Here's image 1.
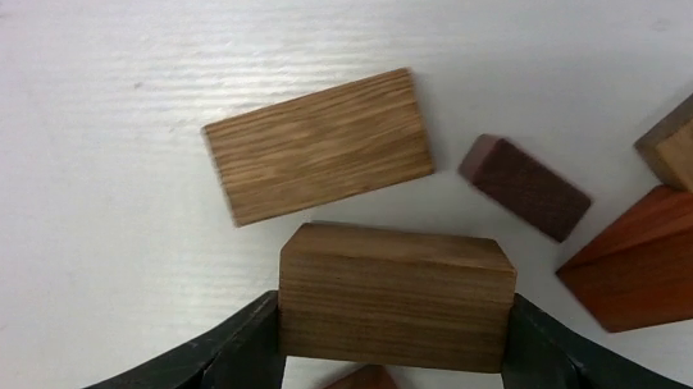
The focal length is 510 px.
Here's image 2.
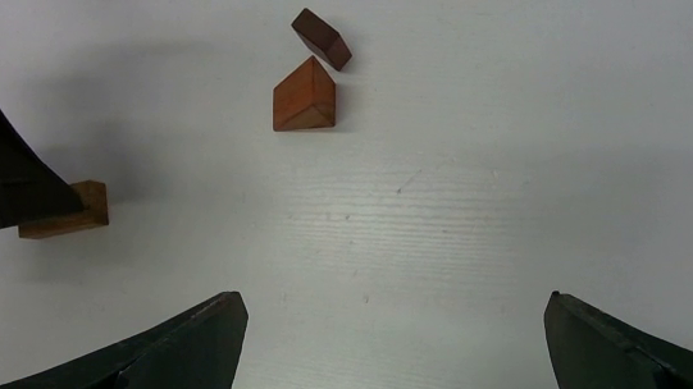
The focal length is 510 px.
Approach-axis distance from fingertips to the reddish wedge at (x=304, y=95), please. 16.6 cm.
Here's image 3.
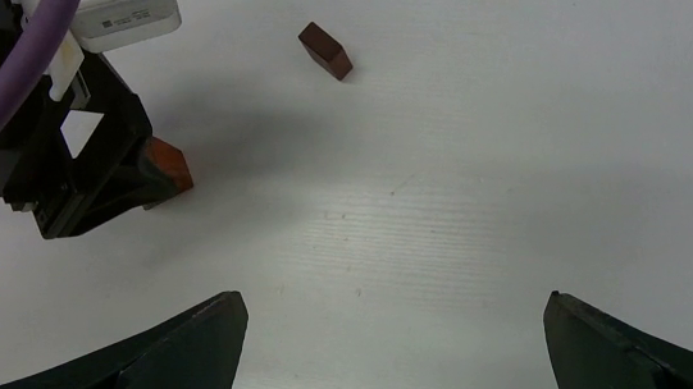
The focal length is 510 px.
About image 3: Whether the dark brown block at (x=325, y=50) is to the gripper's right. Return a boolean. False
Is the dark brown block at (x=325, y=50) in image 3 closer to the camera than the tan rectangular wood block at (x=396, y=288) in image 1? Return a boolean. False
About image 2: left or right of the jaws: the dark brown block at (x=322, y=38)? Left.
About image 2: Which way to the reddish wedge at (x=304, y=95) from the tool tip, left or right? Left.
